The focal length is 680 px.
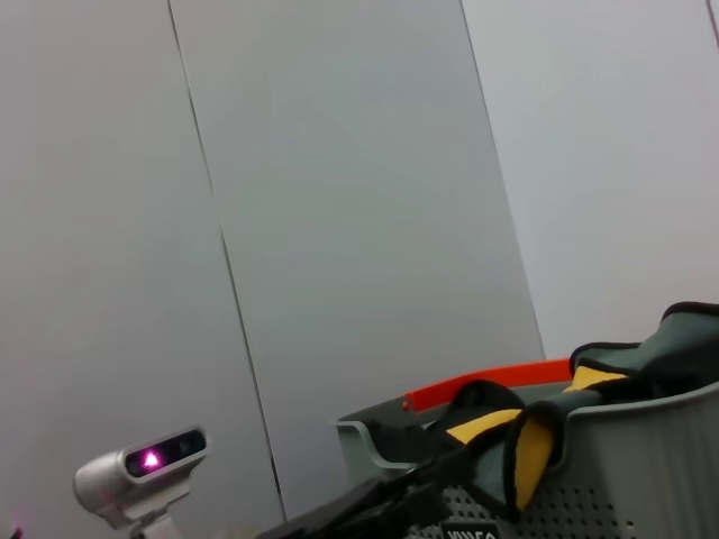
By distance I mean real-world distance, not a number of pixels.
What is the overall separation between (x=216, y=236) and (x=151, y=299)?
0.331ft

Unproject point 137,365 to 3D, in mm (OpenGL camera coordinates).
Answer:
(-247, -101, -736)

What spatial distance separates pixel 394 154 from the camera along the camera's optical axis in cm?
87.1

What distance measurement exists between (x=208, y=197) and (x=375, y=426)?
0.348 meters

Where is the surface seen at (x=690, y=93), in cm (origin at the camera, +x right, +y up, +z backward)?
(33.6, 18.5, -71.5)

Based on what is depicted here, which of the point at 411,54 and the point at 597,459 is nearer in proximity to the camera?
the point at 597,459

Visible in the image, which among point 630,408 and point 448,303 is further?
point 448,303

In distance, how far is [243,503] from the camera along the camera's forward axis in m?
0.767

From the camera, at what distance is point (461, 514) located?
0.507 m

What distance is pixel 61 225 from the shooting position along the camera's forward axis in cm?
71.5

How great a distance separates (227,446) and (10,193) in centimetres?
35.0

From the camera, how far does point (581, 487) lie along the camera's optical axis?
432 millimetres

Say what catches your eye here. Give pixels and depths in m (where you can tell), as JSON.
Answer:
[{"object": "pink light", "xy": [147, 460]}, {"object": "box", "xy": [640, 460], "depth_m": 0.407}, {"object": "towel", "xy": [533, 448], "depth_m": 0.430}, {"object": "orange-red bar", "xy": [526, 374], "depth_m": 0.745}]

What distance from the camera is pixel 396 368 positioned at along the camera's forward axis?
2.782ft

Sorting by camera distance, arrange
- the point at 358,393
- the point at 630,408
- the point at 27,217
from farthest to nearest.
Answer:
the point at 358,393 → the point at 27,217 → the point at 630,408

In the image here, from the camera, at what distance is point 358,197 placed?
33.41 inches

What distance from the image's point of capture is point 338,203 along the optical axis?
83.9 cm

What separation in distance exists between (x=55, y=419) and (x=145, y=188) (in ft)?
0.849
